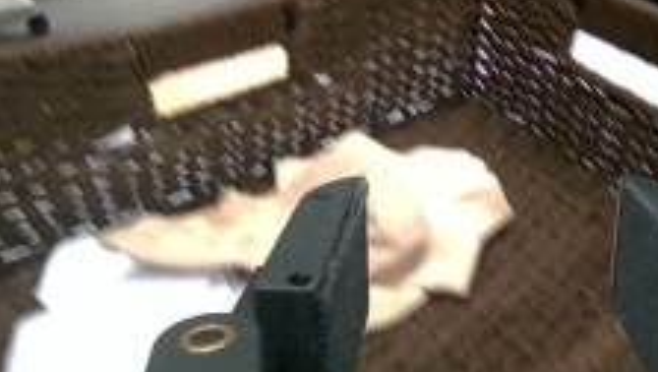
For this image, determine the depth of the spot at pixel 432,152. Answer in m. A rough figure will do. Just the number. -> 0.39
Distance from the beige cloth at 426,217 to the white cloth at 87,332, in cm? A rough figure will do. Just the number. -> 17
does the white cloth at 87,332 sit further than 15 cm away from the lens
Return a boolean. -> true
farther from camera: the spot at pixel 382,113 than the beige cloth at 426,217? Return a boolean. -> true
